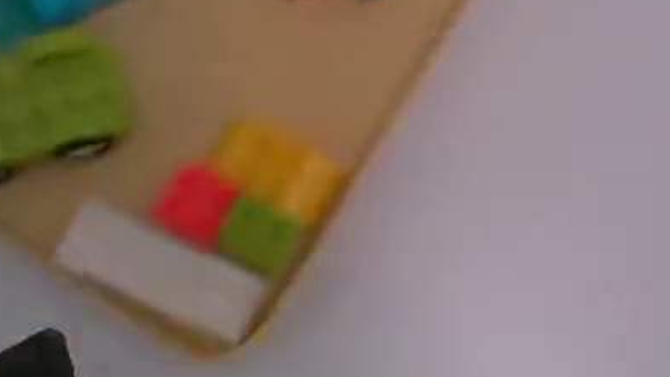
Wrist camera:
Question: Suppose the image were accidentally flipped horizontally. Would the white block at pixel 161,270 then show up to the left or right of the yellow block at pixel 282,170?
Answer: right

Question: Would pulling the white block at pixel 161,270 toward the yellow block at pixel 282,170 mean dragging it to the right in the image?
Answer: yes

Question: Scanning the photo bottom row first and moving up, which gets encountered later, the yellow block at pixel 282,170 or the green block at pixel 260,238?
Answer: the yellow block

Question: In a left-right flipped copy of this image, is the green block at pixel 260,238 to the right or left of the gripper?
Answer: right

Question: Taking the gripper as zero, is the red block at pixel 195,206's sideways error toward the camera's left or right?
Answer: left

